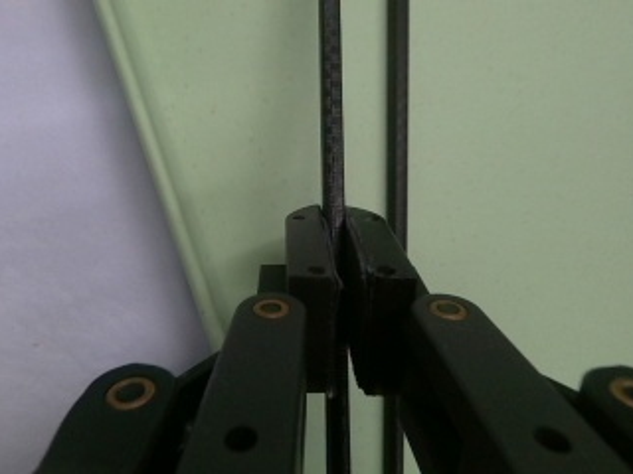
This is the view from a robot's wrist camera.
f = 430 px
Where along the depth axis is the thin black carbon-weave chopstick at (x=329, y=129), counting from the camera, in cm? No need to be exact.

10 cm

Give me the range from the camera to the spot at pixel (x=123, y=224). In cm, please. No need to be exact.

10 cm

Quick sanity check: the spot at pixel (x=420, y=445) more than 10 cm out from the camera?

Nope

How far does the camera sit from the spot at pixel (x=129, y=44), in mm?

104 mm

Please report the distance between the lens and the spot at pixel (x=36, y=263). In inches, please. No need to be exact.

4 in

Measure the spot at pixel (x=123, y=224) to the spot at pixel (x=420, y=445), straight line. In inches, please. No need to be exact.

3 in

